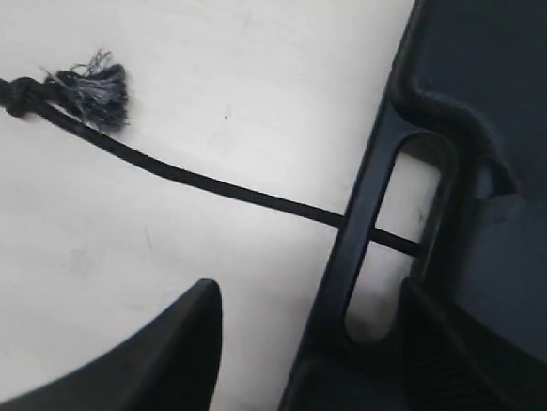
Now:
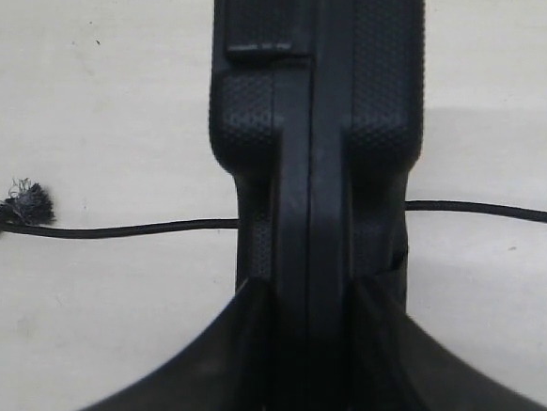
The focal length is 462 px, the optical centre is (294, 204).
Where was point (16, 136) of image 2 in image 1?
out of view
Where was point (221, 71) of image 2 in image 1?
moved
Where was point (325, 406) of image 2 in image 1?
moved
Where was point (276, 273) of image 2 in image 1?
moved
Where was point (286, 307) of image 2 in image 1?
moved
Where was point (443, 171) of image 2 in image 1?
out of view
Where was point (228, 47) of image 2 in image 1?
moved
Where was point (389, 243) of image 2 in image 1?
moved
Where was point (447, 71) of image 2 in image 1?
out of view
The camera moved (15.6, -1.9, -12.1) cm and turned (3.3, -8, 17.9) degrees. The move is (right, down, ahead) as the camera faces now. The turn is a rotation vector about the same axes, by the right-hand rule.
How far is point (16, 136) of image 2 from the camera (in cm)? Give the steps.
Match in image 1: out of view, so can't triangulate
Depth by eye ≈ 39.2 cm
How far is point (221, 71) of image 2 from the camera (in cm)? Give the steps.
Match in image 1: it moved, so can't triangulate
Depth by eye ≈ 11.8 cm
